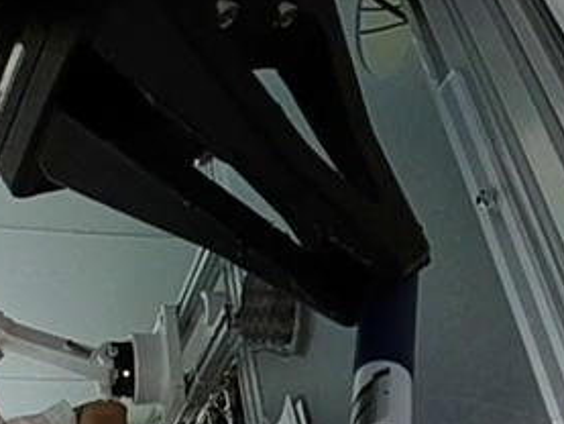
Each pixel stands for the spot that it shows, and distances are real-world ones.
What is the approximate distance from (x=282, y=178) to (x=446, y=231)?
0.30 meters

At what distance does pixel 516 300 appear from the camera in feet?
1.13

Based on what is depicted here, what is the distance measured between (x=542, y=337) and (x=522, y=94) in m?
0.12

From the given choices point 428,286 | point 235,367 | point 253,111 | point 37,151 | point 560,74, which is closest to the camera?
point 253,111

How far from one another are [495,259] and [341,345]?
0.21 metres

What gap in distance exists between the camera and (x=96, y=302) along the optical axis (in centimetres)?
213.4

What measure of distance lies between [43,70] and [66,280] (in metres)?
1.96

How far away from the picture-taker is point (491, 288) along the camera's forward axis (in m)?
0.37

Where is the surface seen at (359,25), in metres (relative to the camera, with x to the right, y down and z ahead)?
(0.060, -0.146, 0.535)

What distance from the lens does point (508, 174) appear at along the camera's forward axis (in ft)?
1.17

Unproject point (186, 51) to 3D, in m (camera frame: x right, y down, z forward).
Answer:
(-0.018, -0.029, 0.127)

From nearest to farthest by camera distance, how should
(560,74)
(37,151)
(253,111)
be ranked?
(253,111)
(37,151)
(560,74)

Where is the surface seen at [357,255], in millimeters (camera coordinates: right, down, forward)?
(15, 9, 136)

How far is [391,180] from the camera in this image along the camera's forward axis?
0.15 meters

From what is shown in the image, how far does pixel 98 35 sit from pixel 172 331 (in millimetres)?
913

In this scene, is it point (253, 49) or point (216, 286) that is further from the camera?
point (216, 286)

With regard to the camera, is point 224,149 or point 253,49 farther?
point 253,49

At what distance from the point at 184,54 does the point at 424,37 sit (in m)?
0.34

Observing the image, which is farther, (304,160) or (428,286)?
(428,286)

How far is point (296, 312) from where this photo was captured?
61.8 cm

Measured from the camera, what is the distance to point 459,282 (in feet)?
1.31

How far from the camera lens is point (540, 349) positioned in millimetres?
324

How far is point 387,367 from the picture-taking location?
0.12 m
